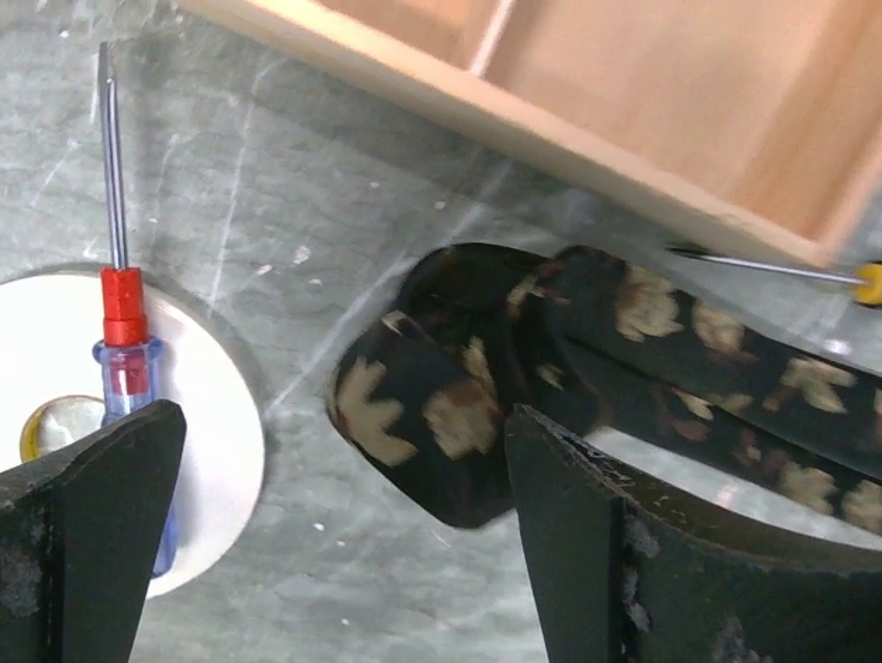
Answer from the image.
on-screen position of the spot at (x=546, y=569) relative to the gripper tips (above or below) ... below
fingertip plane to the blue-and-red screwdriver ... 29 millimetres
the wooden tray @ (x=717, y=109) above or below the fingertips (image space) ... above
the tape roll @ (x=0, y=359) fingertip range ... 120 millimetres
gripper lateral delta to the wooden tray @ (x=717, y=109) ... right by 121 millimetres
